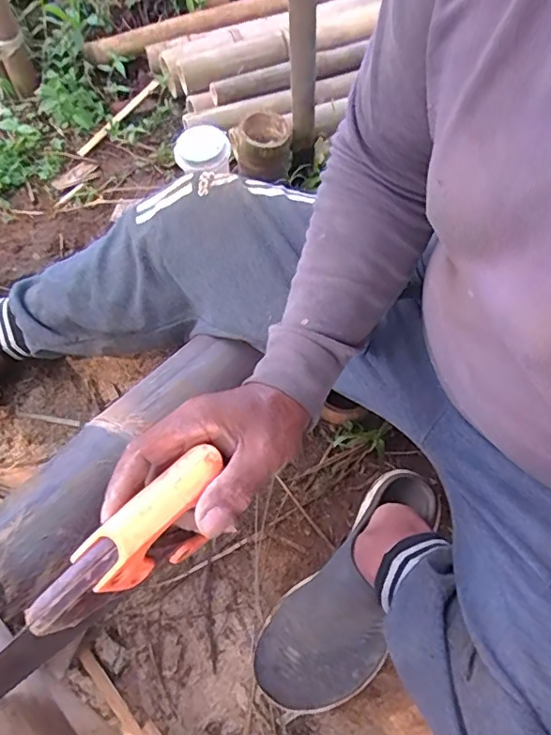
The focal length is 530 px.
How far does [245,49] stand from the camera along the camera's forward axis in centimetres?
99.3

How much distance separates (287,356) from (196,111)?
75.3 cm

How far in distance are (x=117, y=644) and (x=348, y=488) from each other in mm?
306

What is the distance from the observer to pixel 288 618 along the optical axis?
1.720 feet

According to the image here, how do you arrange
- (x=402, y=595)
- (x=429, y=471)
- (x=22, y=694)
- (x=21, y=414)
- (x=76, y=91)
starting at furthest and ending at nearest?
(x=76, y=91) → (x=21, y=414) → (x=429, y=471) → (x=402, y=595) → (x=22, y=694)

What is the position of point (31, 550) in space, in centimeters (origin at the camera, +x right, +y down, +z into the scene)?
(-20.9, 15.7, 45.6)

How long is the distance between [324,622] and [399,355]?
0.265 meters

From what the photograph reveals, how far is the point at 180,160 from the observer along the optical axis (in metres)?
0.847

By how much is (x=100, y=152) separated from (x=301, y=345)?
83.7 centimetres

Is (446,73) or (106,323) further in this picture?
(106,323)

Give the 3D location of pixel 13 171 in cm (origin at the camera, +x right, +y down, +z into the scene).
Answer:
(-48.2, -36.1, 98.0)

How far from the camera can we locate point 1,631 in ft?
1.275

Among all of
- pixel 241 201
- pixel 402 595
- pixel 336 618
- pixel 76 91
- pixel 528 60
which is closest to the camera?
pixel 528 60

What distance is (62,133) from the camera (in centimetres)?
103.6

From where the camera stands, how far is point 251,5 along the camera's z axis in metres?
1.126

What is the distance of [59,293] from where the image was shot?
0.671 meters

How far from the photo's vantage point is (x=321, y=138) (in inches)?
36.40

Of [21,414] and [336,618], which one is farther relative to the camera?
[21,414]

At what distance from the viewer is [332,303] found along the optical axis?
0.382 metres

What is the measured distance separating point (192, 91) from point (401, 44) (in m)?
0.766

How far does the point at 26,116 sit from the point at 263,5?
54.2 cm

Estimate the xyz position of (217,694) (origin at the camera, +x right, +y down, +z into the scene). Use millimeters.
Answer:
(-59, 331, 539)
